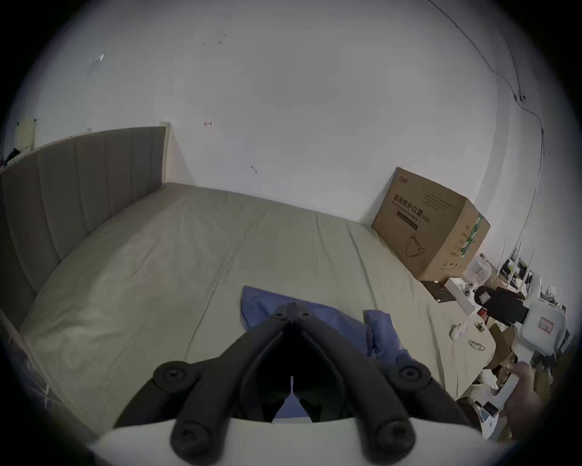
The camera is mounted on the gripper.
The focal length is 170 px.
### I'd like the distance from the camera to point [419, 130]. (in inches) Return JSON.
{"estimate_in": 34.3}

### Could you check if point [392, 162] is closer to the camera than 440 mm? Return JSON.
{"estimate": false}

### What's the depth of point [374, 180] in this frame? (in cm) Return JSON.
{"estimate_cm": 106.6}

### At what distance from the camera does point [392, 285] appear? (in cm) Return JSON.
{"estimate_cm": 62.2}

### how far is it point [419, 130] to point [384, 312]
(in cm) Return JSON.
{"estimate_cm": 124.9}

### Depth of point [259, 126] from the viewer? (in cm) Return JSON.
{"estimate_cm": 83.6}

